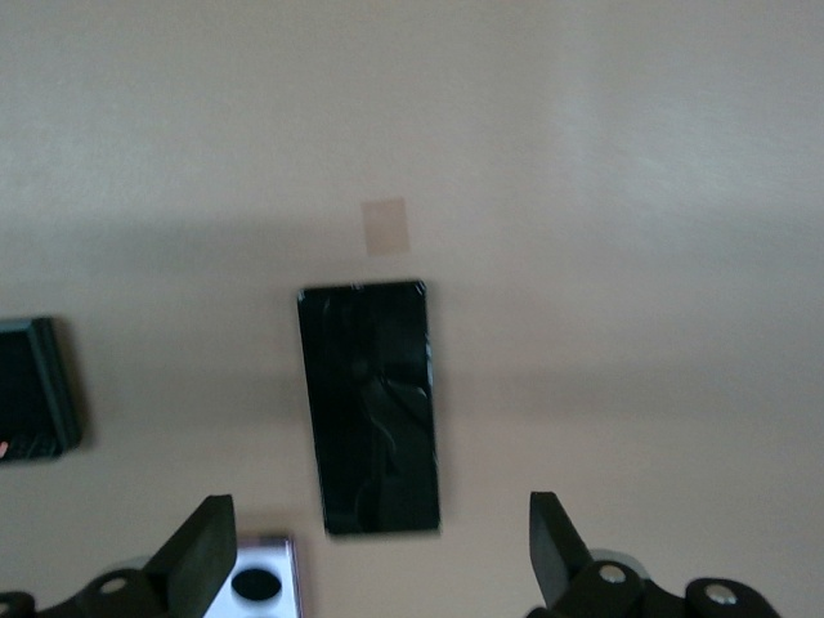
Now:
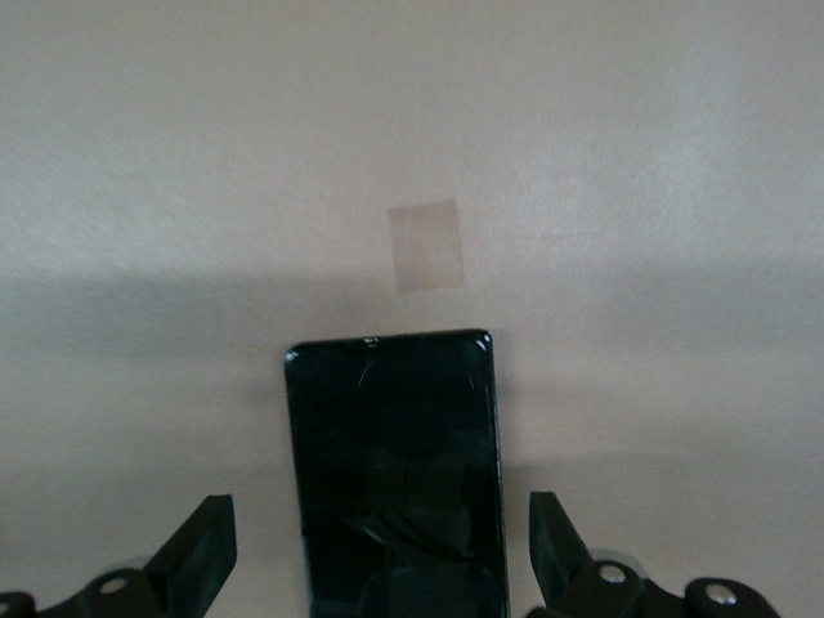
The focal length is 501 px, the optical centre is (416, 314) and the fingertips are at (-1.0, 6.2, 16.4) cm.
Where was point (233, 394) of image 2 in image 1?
[256, 318]
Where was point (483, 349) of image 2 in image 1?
[421, 295]
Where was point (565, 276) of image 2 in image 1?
[474, 246]
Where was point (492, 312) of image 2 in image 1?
[428, 268]
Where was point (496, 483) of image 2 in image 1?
[429, 385]
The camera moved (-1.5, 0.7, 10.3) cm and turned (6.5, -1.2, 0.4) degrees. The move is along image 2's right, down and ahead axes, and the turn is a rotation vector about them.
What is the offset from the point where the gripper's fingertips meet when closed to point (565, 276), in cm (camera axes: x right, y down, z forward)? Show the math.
In image 1: (474, 246)
Lens distortion: small
With the camera's turn undone = (474, 246) rotated by (-6.5, 1.2, -0.4) degrees = (484, 303)
Parallax in x = 484 - 565 = -81 px
Pixels from centre = 484 - 416 = 68 px
Depth = (focal length * move right - pixels from centre * move ahead) / parallax = (501 * (-1.5) - 68 * 10.3) / (-81) = (-751.5 - 700.4) / (-81) = -1451.9 / (-81) = 17.9 cm
Right of the camera = (x - centre x) * depth / focal length = (565 - 416) * 17.9 / 501 = 5.3 cm
Down from the camera = (y - centre y) * depth / focal length = (276 - 314) * 17.9 / 501 = -1.4 cm
From the fingertips = (right, down, depth) - fingertips = (5.3, -1.4, 17.9) - (-1.0, 6.2, 16.4) = (6.3, -7.6, 1.5) cm
Between the fingers? no
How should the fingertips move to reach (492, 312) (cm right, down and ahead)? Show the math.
In image 1: (428, 268)
Lens distortion: small
With the camera's turn undone = (428, 268) rotated by (-6.5, 1.2, -0.4) degrees = (438, 325)
Parallax in x = 438 - 492 = -54 px
Pixels from centre = 438 - 416 = 22 px
Depth = (focal length * move right - pixels from centre * move ahead) / parallax = (501 * (-1.5) - 22 * 10.3) / (-54) = (-751.5 - 226.6) / (-54) = -978.1 / (-54) = 18.1 cm
Right of the camera = (x - centre x) * depth / focal length = (492 - 416) * 18.1 / 501 = 2.7 cm
Down from the camera = (y - centre y) * depth / focal length = (312 - 314) * 18.1 / 501 = -0.1 cm
From the fingertips = (right, down, depth) - fingertips = (2.7, -0.1, 18.1) - (-1.0, 6.2, 16.4) = (3.7, -6.3, 1.7) cm
Between the fingers? no
